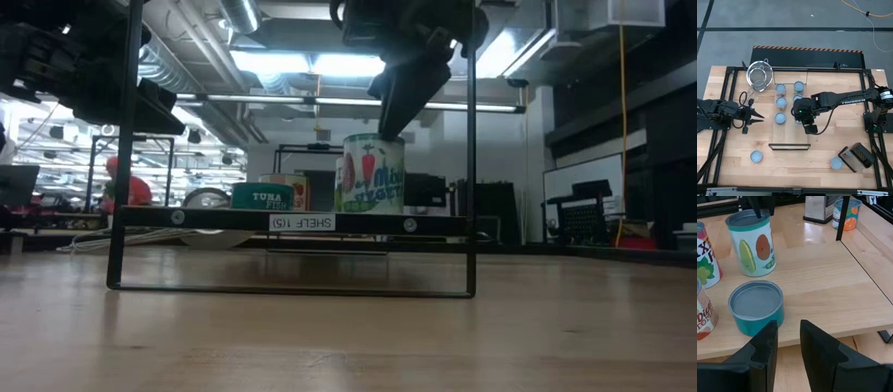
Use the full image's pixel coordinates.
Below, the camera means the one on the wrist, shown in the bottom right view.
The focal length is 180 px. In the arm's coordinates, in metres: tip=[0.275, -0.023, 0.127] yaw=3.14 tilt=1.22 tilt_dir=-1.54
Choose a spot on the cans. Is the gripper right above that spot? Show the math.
Cans: pixel (756, 307)
Where the gripper would land: (791, 385)
Error right in the image ≈ -0.033 m
Error up in the image ≈ 0.076 m
Image right, in the arm's axes = (cos(yaw), sin(yaw)) = (cos(3.14), sin(3.14)) = (-1.000, 0.002)
Image up, in the arm's axes = (-sin(yaw), cos(yaw)) = (-0.002, -1.000)
Move = error right × image right + error up × image up = -0.033 × (-1.000, 0.002) + 0.076 × (-0.002, -1.000) = (0.033, -0.076) m
New position = tip + move = (0.275, -0.023) + (0.033, -0.076) = (0.308, -0.099) m
Distance to move = √(0.033² + (-0.076)²) = 0.083 m
Lined up (within 0.02 m)? 0.083 ≥ 0.02, so no
